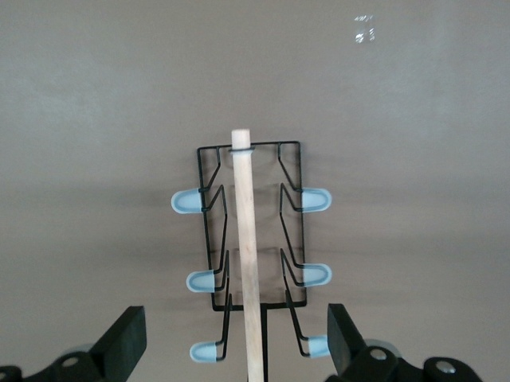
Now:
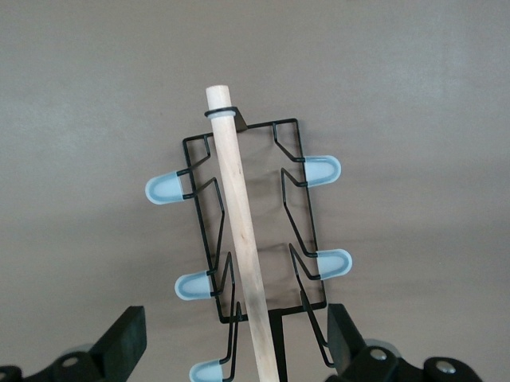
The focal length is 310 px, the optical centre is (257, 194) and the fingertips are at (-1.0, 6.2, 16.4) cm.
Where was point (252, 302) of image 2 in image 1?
[249, 300]
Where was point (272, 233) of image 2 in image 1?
[266, 237]
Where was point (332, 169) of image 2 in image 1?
[324, 200]
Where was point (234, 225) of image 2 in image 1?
[242, 239]
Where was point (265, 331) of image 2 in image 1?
[256, 323]
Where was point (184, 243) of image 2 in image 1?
[188, 238]
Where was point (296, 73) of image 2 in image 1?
[304, 101]
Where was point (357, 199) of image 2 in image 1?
[343, 216]
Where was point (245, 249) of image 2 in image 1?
[248, 258]
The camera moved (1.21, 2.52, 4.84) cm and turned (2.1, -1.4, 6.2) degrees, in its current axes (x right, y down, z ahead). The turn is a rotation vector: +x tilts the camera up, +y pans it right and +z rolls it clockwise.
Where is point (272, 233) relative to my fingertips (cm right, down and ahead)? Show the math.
In image 1: (266, 237)
Lens distortion: small
Corrected for the turn = (266, 237) rotated by (-2.1, 1.4, -6.2) degrees = (279, 247)
Disparity in y = 247 - 233 = 14 px
Pixels from centre = 247 - 194 = 53 px
Depth = (focal length * move down - pixels from centre * move ahead) / disparity = (310 * 2.52 - 53 * 4.84) / 14 = (781.2 - 256.52) / 14 = 524.68 / 14 = 37.5 cm
Right of the camera = (x - centre x) * depth / focal length = (272 - 257) * 37.5 / 310 = 1.8 cm
Down from the camera = (y - centre y) * depth / focal length = (233 - 194) * 37.5 / 310 = 4.7 cm
From the fingertips = (right, down, depth) - fingertips = (1.8, 4.7, 37.5) - (-1.0, 6.2, 16.4) = (2.8, -1.5, 21.1) cm
Between the fingers? no
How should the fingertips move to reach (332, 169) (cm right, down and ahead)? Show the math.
In image 1: (324, 200)
Lens distortion: small
Corrected for the turn = (324, 200) rotated by (-2.1, 1.4, -6.2) degrees = (333, 204)
Disparity in y = 204 - 169 = 35 px
Pixels from centre = 204 - 194 = 10 px
Depth = (focal length * move down - pixels from centre * move ahead) / disparity = (310 * 2.52 - 10 * 4.84) / 35 = (781.2 - 48.4) / 35 = 732.8 / 35 = 20.9 cm
Right of the camera = (x - centre x) * depth / focal length = (332 - 257) * 20.9 / 310 = 5.1 cm
Down from the camera = (y - centre y) * depth / focal length = (169 - 194) * 20.9 / 310 = -1.7 cm
From the fingertips = (right, down, depth) - fingertips = (5.1, -1.7, 20.9) - (-1.0, 6.2, 16.4) = (6.1, -7.9, 4.5) cm
Between the fingers? no
